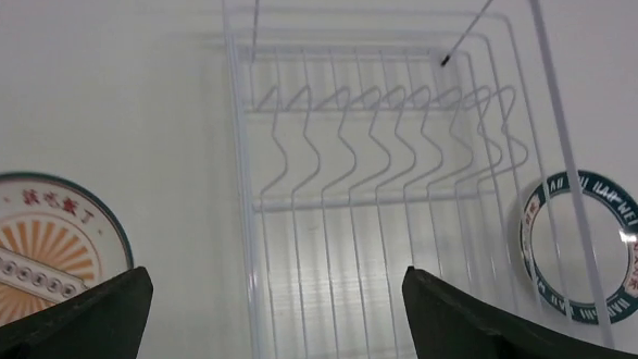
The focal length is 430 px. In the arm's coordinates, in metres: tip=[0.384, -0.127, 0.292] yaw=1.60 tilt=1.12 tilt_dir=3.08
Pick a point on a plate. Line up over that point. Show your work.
Plate: at (30, 239)
Where the gripper would land: (235, 313)
Offset right in the picture ≈ -0.192 m
Offset up in the picture ≈ 0.067 m
Picture right, in the arm's axes = (cos(yaw), sin(yaw)) = (cos(1.60), sin(1.60)) = (-0.029, 1.000)
Picture up, in the arm's axes = (-sin(yaw), cos(yaw)) = (-1.000, -0.029)
Move = offset right · picture right + offset up · picture up = -0.192 · (-0.029, 1.000) + 0.067 · (-1.000, -0.029) = (-0.061, -0.194) m
Target = tip + move = (0.384, -0.127) + (-0.061, -0.194) = (0.323, -0.321) m
Length of the move = √((-0.061)² + (-0.194)²) = 0.203 m
Lined up already (within 0.02 m)? 0.203 ≥ 0.02, so no
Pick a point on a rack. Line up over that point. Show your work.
Rack: at (397, 134)
Where the gripper would land: (235, 313)
Offset right in the picture ≈ 0.176 m
Offset up in the picture ≈ 0.196 m
Picture right, in the arm's axes = (cos(yaw), sin(yaw)) = (cos(1.60), sin(1.60)) = (-0.029, 1.000)
Picture up, in the arm's axes = (-sin(yaw), cos(yaw)) = (-1.000, -0.029)
Move = offset right · picture right + offset up · picture up = 0.176 · (-0.029, 1.000) + 0.196 · (-1.000, -0.029) = (-0.201, 0.170) m
Target = tip + move = (0.384, -0.127) + (-0.201, 0.170) = (0.183, 0.043) m
Length of the move = √((-0.201)² + 0.170²) = 0.263 m
Lined up already (within 0.02 m)? 0.263 ≥ 0.02, so no
